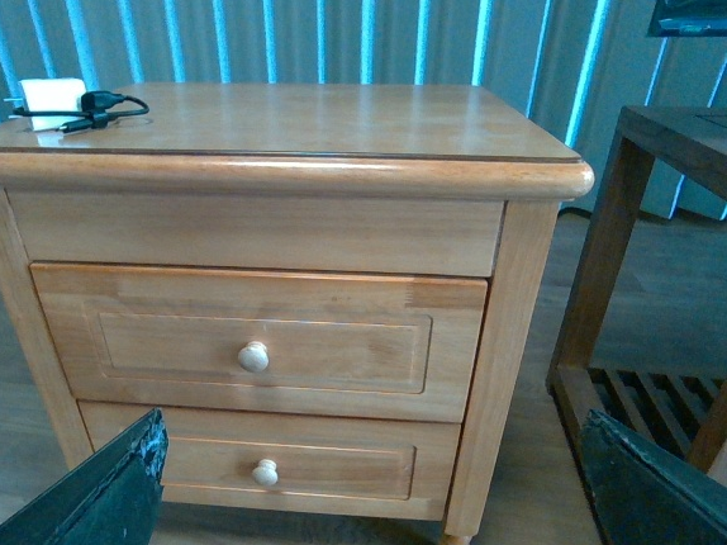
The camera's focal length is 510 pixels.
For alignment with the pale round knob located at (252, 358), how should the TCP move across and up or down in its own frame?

left 68 millimetres and down 178 millimetres

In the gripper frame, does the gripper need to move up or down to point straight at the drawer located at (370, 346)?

down

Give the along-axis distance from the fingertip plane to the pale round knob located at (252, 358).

about 269 millimetres

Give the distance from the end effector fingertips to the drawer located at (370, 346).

about 328 millimetres

